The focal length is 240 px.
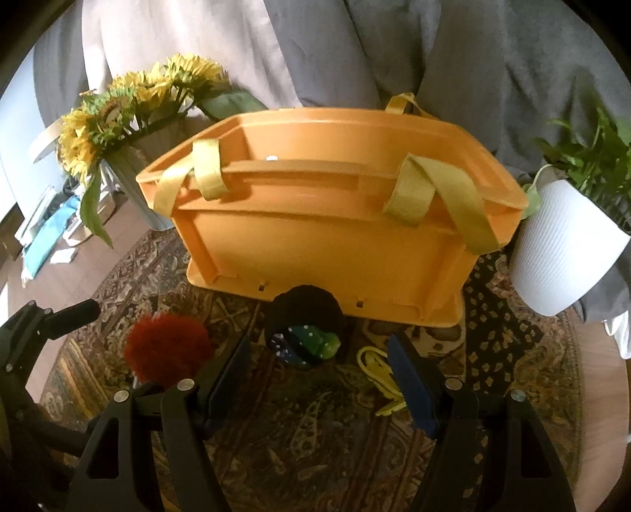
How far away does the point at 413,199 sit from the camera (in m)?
0.109

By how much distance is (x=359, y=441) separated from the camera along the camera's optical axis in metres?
0.148

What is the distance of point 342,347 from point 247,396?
92 mm

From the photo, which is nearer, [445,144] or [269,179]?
[269,179]

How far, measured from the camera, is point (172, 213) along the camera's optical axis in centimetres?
16.5

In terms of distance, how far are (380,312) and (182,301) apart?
0.695ft

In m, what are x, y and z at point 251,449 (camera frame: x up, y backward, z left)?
(-0.137, -0.144, 0.052)

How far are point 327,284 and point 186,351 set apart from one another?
0.428 feet

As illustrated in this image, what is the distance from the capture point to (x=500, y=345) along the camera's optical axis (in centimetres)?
18.6

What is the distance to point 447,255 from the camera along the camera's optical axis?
5.87 inches

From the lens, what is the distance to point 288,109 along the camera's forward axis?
25.3cm

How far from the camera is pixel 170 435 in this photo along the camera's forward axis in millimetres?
47

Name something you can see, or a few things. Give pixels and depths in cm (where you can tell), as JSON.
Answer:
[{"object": "patterned cloth", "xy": [316, 441], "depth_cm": 15.0}, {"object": "yellow cord", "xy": [378, 374]}, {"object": "white plant pot", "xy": [559, 247]}]

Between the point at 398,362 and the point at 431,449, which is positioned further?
the point at 431,449

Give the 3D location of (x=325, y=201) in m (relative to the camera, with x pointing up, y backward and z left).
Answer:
(0.041, -0.139, -0.004)

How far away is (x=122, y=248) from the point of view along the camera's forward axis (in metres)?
0.324

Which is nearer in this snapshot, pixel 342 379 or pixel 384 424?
pixel 384 424

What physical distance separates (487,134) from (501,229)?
0.668 feet
